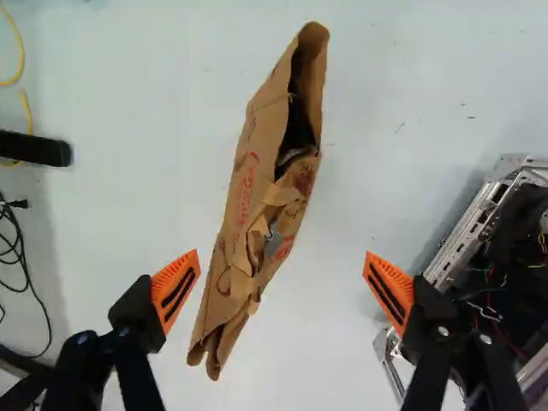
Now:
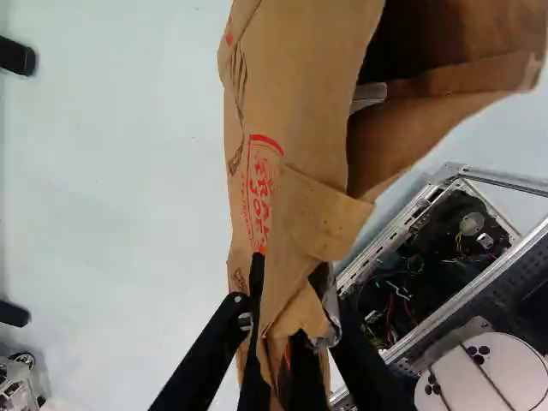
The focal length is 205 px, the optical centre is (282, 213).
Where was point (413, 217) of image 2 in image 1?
[479, 222]
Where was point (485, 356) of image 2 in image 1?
out of view
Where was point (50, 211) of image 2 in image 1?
[106, 284]
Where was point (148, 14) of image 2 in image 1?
[163, 88]
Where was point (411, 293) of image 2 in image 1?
[500, 313]
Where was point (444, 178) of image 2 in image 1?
[506, 173]
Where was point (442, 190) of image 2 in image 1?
[506, 186]
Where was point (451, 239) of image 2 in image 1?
[534, 241]
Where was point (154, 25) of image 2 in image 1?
[170, 96]
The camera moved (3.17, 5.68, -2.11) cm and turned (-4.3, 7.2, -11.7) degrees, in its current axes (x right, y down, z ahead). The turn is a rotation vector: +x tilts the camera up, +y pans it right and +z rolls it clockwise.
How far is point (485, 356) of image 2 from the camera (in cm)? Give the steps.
Same point in image 1: out of view, so can't triangulate
Depth by eye ≈ 23.1 cm
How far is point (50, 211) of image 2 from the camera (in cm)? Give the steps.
Same point in image 1: (106, 284)
Lens distortion: too large to triangulate
Depth by eye ≈ 58.5 cm
